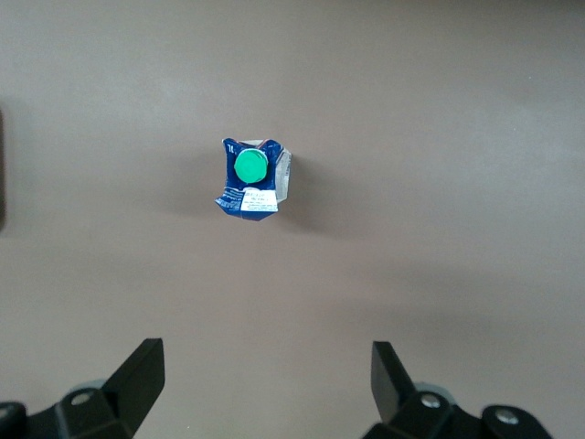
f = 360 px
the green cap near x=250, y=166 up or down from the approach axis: up
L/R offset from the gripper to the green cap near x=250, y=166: left: 3.0 centimeters
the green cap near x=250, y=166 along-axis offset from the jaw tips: 19.1 centimeters
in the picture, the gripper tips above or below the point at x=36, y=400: above
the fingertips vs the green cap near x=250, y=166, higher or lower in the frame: lower
